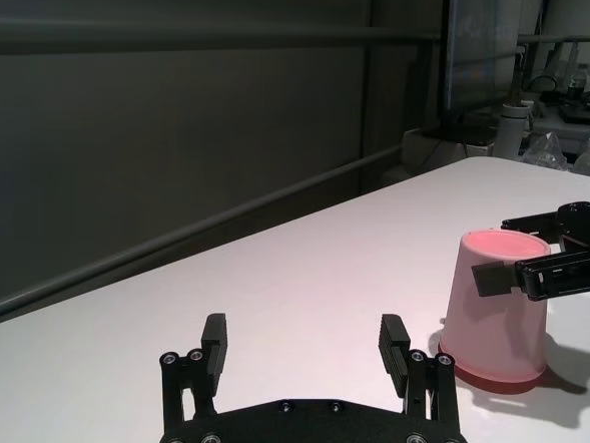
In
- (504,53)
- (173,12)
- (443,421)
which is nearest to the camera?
(443,421)

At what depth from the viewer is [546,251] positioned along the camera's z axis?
0.24 metres

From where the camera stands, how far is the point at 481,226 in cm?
50.0

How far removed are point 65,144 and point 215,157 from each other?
36.3cm

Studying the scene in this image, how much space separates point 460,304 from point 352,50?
3.968ft

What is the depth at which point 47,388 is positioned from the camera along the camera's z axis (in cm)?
25.9

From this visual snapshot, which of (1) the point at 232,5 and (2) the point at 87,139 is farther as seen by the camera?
(1) the point at 232,5

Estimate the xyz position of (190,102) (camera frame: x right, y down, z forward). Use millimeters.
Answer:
(-239, -272, 890)

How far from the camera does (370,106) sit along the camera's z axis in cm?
144.2

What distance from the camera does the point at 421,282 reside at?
383mm

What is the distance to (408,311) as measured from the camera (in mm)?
342

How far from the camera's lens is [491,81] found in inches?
47.52

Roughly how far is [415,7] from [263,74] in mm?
821

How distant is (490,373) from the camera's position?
0.847 ft

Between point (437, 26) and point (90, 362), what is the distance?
5.977ft

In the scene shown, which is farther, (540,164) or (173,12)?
(540,164)

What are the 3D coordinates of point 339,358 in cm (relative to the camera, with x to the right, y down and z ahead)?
(3.2, 10.1, 29.0)
